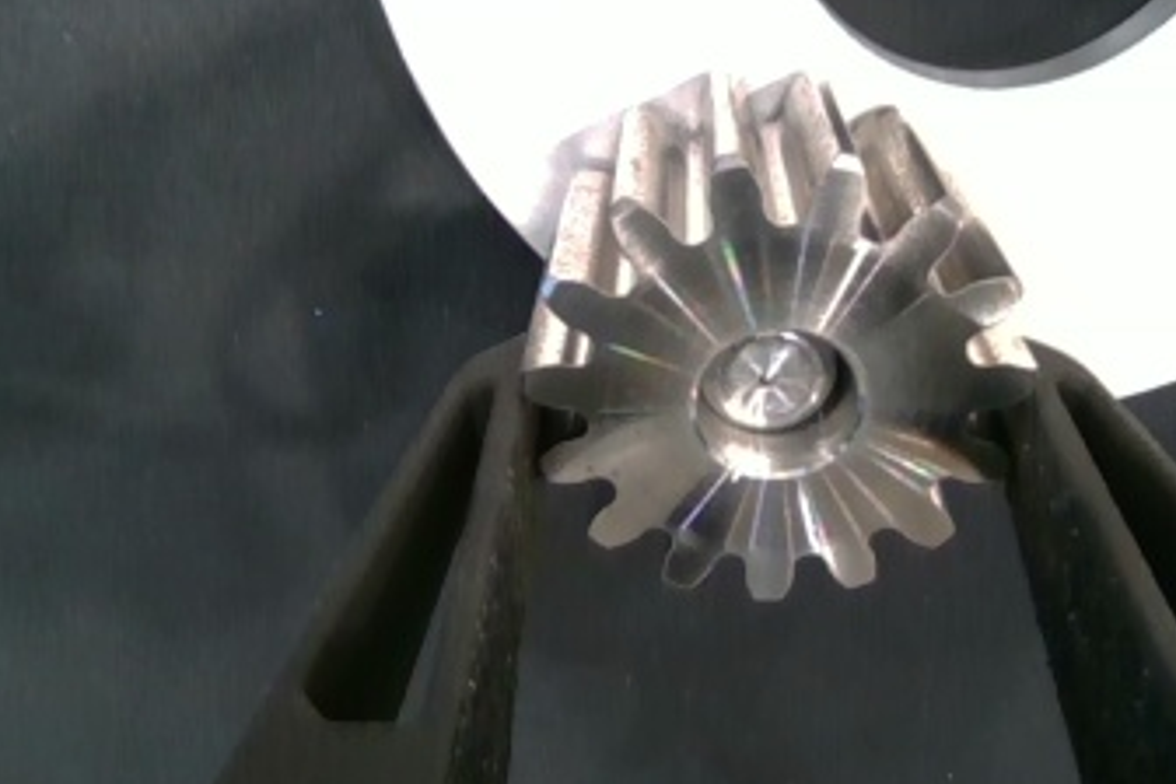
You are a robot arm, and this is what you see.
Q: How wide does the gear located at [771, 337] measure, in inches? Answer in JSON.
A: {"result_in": 1.8}
